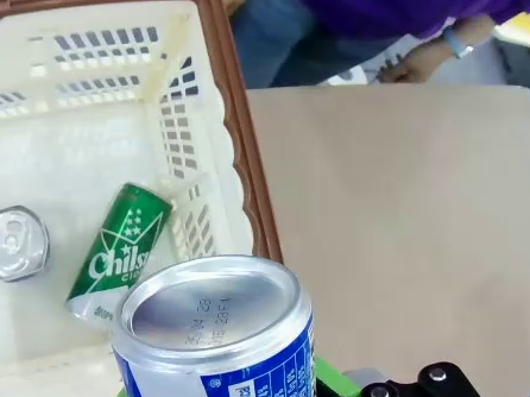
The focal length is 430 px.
Planning a pinch grasp on the green can @ column 119, row 252: how wide is it?
Answer: 50 mm.
How long is the green can @ column 119, row 252 physically?
Answer: 127 mm.
Can you tell how far the blue can @ column 222, row 386 is from the camera?
Answer: 86 mm.
